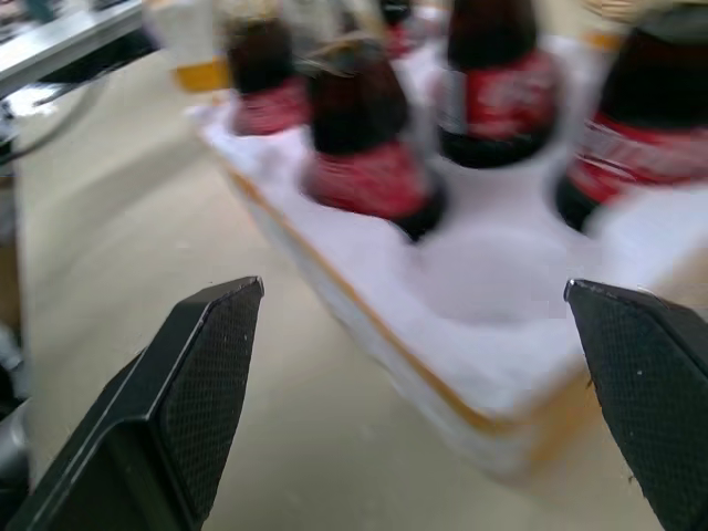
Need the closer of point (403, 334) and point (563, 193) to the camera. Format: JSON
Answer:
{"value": "point (403, 334)"}
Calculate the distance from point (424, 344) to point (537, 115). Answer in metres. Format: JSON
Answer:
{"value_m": 0.126}
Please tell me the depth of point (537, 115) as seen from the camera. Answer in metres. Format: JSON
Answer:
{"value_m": 0.192}
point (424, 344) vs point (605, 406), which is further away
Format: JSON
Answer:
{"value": "point (424, 344)"}
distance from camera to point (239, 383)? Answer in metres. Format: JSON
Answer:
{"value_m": 0.086}
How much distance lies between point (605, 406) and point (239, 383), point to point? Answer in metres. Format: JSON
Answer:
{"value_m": 0.073}
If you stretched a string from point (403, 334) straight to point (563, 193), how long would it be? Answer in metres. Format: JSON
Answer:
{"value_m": 0.091}
